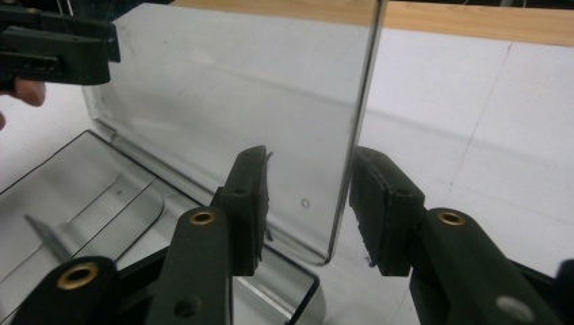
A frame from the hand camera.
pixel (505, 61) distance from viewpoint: 21.9 cm
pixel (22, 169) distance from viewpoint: 25.7 cm
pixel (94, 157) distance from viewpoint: 24.7 cm
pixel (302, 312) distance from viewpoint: 13.6 cm
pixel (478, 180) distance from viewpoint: 16.1 cm
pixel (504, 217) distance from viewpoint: 14.5 cm
